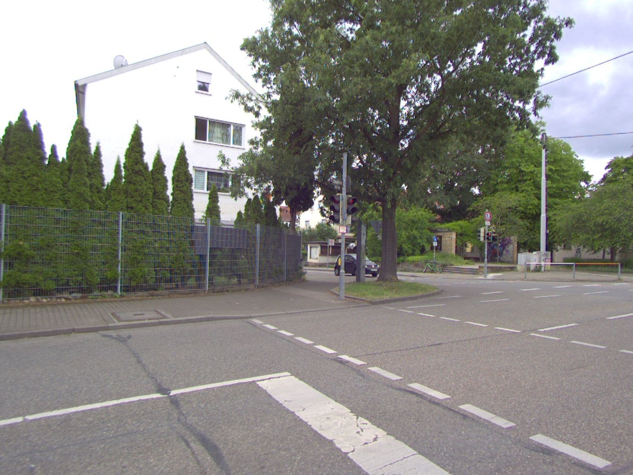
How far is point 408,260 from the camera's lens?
34721mm

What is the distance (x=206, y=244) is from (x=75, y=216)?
11.5 feet

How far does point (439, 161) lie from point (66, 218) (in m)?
11.5

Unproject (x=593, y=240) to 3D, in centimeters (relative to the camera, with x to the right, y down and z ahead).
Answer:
(1968, 22, 2935)

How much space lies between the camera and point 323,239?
47451 mm

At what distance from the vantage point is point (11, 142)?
8.74 metres

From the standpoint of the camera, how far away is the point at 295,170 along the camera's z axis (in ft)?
46.4

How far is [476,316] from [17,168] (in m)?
10.9

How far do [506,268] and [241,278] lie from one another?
23.0m

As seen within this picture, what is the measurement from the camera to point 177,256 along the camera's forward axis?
36.0ft

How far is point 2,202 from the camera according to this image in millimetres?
8400

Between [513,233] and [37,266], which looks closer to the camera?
[37,266]

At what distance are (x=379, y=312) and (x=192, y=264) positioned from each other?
224 inches

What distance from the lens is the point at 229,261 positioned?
13.1 m

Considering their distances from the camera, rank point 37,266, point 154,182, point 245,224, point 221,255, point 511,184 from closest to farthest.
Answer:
point 37,266, point 154,182, point 221,255, point 245,224, point 511,184

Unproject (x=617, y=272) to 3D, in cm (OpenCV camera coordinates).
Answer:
(2005, 222, 2760)

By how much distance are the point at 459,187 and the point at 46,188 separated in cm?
4572

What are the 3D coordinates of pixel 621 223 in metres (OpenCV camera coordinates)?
(20.89, -0.93, 28.45)

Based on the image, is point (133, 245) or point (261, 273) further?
point (261, 273)

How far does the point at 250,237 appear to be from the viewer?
45.4 feet

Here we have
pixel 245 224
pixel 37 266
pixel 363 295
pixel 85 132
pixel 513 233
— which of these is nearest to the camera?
pixel 37 266

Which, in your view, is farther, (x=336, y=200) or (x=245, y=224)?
(x=245, y=224)

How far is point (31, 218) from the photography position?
8.74 metres
